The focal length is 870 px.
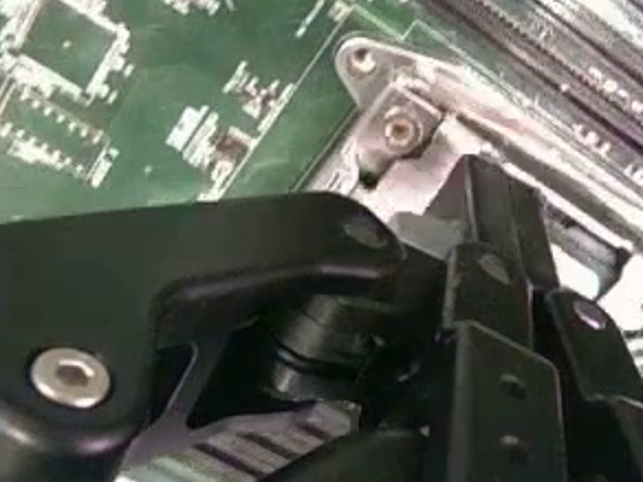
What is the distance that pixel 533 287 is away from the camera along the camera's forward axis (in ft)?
0.429

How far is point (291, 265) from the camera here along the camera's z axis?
102mm

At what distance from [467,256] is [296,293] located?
1.15 inches

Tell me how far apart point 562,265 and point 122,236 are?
10.8 cm

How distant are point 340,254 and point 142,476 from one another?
0.136 m

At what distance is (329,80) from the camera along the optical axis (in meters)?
0.168

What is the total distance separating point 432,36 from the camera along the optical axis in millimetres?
160

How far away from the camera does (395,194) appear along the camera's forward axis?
17.1 cm

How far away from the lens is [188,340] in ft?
0.311

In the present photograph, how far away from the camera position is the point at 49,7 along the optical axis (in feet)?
0.547

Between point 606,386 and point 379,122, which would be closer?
point 606,386

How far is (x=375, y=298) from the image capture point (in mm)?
110

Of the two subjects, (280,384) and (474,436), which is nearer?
(474,436)

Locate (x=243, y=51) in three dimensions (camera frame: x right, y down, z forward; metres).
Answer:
(-0.014, -0.035, 0.167)

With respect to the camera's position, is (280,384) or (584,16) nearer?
(280,384)

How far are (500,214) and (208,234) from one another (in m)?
0.059

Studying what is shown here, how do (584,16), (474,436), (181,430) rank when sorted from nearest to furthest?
1. (474,436)
2. (181,430)
3. (584,16)

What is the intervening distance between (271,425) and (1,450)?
0.046m

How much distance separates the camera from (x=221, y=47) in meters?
0.167

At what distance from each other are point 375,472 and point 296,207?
0.041 m

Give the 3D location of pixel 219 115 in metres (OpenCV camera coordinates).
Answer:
(-0.020, -0.024, 0.174)

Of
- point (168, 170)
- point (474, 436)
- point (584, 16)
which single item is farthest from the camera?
point (168, 170)

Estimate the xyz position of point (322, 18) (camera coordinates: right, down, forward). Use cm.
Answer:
(0.1, -4.1, 16.2)
